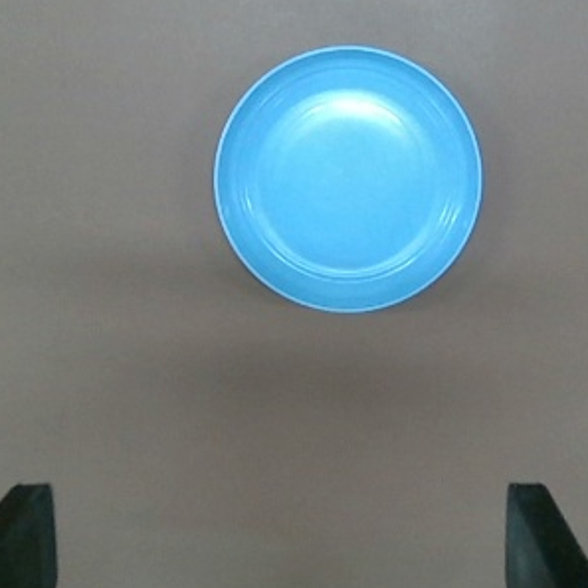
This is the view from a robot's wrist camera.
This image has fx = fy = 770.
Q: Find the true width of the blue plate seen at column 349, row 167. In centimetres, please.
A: 19.6 cm
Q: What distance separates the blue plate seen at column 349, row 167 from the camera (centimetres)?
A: 57.9 cm
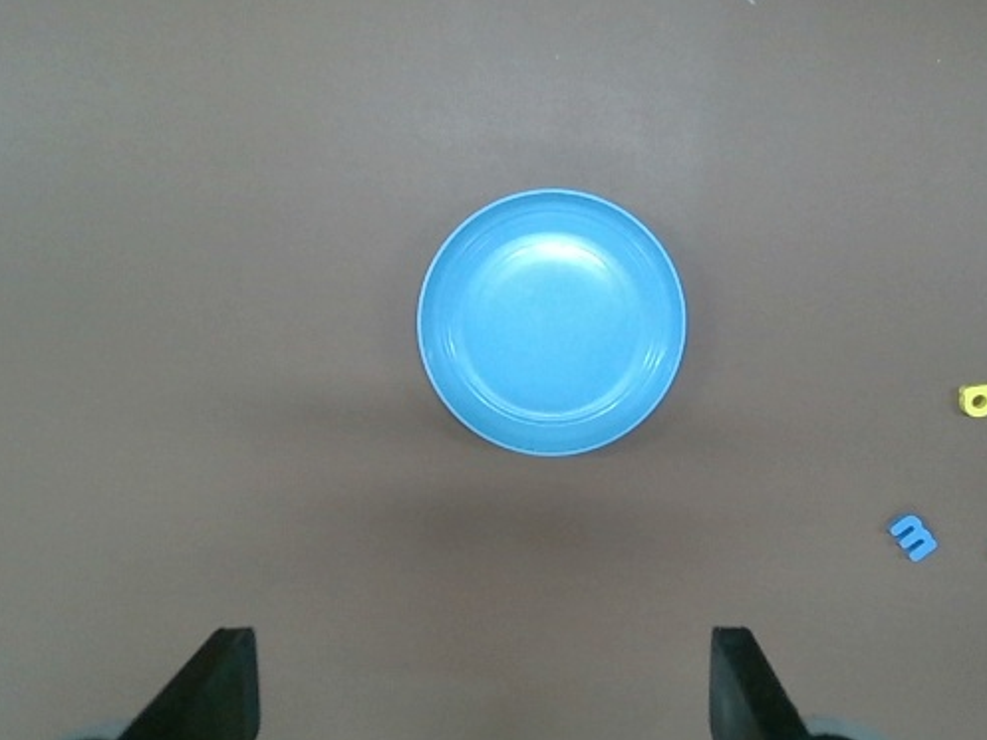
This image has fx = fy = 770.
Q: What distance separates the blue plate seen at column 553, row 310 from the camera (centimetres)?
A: 57.9 cm
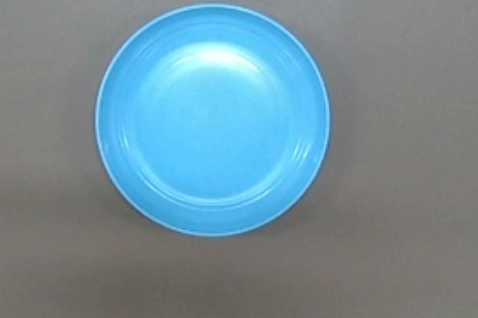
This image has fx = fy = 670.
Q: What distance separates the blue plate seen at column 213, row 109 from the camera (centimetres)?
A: 57.9 cm
